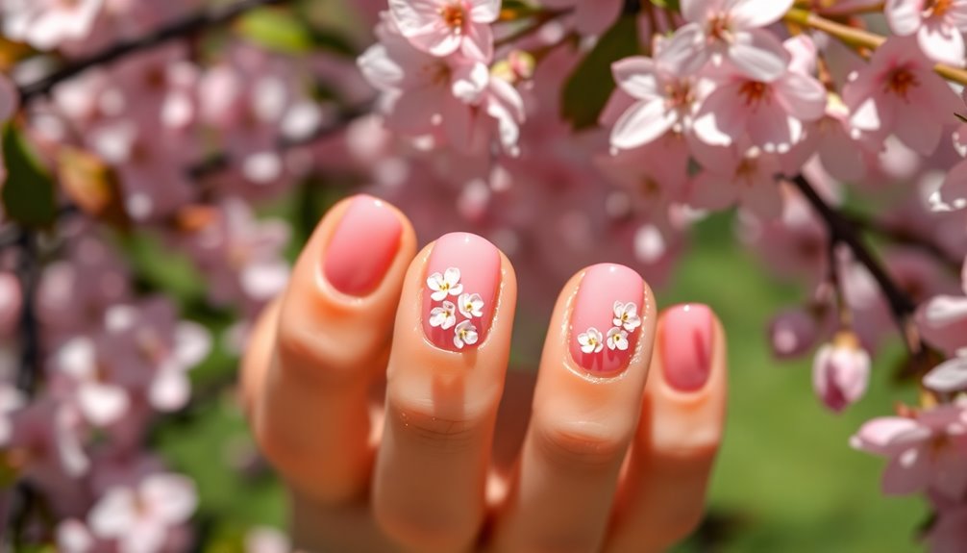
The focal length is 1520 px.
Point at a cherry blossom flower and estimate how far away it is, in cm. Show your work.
Position in the image: (759, 108)
Edge pixels: (695, 117), (825, 98)
Apparent size = √((825 − 695)² + (117 − 98)²) = 131 px
True size ≈ 1.9 cm
Distance = focal length × true size / apparent size = 1520 × 1.9 / 131 = 22.0 cm
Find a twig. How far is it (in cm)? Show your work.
Position in the image: (865, 260)
Edge pixels: (800, 175), (926, 349)
Apparent size = √((926 − 800)² + (349 − 175)²) = 215 px
True size ≈ 3.6 cm
Distance = focal length × true size / apparent size = 1520 × 3.6 / 215 = 25.5 cm
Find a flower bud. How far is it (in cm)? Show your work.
Position in the image: (840, 371)
Edge pixels: (834, 411), (848, 331)
Apparent size = √((848 − 834)² + (411 − 331)²) = 81 px
True size ≈ 1.4 cm
Distance = focal length × true size / apparent size = 1520 × 1.4 / 81 = 26.3 cm
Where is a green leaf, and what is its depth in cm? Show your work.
Position in the image: (598, 74)
Edge pixels: (571, 124), (632, 15)
Apparent size = √((632 − 571)² + (124 − 15)²) = 125 px
True size ≈ 2.0 cm
Distance = focal length × true size / apparent size = 1520 × 2.0 / 125 = 24.3 cm
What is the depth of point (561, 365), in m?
0.22
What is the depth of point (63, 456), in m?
0.29
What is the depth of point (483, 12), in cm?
22.2
